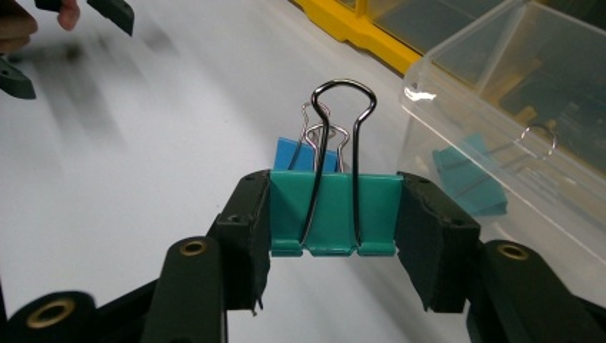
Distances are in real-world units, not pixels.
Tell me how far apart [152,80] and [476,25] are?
0.843 ft

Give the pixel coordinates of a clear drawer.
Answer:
(516, 136)

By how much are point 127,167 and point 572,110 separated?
0.909 ft

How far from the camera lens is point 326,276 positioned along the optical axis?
0.588 ft

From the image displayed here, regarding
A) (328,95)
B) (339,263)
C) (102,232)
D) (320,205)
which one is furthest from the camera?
(328,95)

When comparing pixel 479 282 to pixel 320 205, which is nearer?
pixel 479 282

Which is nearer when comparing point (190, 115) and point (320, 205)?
point (320, 205)

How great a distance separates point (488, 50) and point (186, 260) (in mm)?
168

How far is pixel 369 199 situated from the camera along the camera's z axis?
96 mm

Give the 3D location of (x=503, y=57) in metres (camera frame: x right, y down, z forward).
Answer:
(0.105, -0.059, 0.161)

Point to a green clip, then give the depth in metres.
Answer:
[332, 215], 0.096 metres

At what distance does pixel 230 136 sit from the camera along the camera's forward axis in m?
0.237

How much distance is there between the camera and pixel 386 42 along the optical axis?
24.4cm

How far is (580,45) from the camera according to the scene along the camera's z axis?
132 mm

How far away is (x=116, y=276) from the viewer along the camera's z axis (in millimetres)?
189

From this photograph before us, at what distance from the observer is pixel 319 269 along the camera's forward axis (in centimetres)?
18.1

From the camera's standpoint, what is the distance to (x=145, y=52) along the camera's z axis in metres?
0.300

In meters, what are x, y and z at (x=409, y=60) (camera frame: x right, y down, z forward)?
(0.080, -0.083, 0.232)

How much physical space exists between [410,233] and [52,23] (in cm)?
43.2
